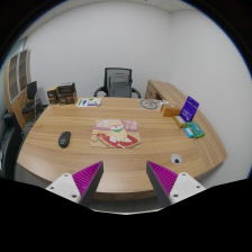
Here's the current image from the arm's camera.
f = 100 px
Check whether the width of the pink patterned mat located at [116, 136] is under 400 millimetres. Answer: yes
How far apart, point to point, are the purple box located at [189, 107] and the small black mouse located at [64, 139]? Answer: 864 millimetres
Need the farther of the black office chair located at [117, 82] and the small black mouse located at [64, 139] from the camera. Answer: the black office chair
